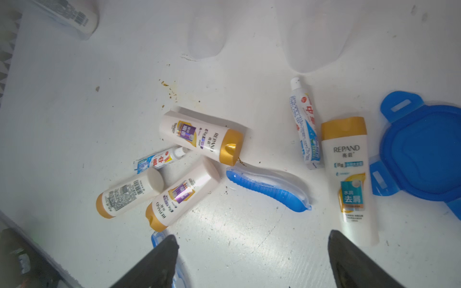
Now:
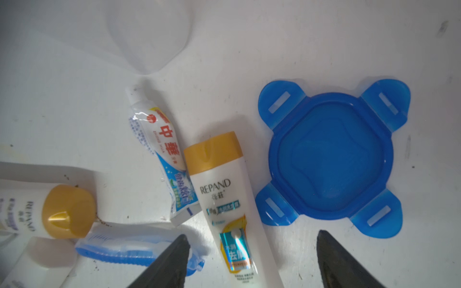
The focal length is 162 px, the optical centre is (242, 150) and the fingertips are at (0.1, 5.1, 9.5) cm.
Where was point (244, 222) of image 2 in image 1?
[364, 177]
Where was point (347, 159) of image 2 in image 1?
[453, 156]
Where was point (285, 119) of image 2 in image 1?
[403, 118]
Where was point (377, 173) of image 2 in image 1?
out of view
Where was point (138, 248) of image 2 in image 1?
[269, 182]
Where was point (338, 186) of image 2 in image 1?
[440, 175]
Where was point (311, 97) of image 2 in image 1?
[429, 105]
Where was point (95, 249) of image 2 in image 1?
[239, 175]
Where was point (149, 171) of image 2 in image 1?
[284, 134]
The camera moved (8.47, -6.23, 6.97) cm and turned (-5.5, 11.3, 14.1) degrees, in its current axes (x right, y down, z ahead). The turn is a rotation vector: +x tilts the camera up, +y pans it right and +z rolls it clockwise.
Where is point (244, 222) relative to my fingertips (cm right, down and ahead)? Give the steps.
Same point in image 1: (364, 177)
Lens distortion: small
Without the rotation = (364, 177) rotated by (5.5, -11.3, -14.1) degrees = (321, 136)
Parallax in y = 136 - 222 = -86 px
Pixels from centre = 136 - 150 = -14 px
Depth = (focal length * move down - pixels from centre * move ahead) / parallax = (162 * (-6.23) - (-14) * 6.97) / (-86) = (-1009.26 - (-97.58)) / (-86) = -911.68 / (-86) = 10.6 cm
Right of the camera ≈ 0.1 cm
Down from the camera ≈ 4.4 cm
Offset = (right, down, depth) - fingertips = (0.1, 4.4, 10.6) - (0.1, 5.1, 9.5) = (0.0, -0.7, 1.1) cm
Is that point where the fingertips would close? maybe
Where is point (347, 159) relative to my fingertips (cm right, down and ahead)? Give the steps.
Same point in image 1: (453, 156)
Lens distortion: small
Without the rotation = (453, 156) rotated by (5.5, -11.3, -14.1) degrees = (381, 102)
Parallax in y = 102 - 159 = -57 px
Pixels from centre = 102 - 150 = -48 px
Depth = (focal length * move down - pixels from centre * move ahead) / parallax = (162 * (-6.23) - (-48) * 6.97) / (-57) = (-1009.26 - (-334.56)) / (-57) = -674.7 / (-57) = 11.8 cm
Right of the camera = (x - centre x) * depth / focal length = (347 - 242) * 11.8 / 162 = 7.6 cm
Down from the camera = (y - centre y) * depth / focal length = (159 - 150) * 11.8 / 162 = 0.7 cm
Offset = (right, down, depth) - fingertips = (7.6, 0.7, 11.8) - (0.1, 5.1, 9.5) = (7.5, -4.4, 2.3) cm
Is that point where the fingertips would close? no
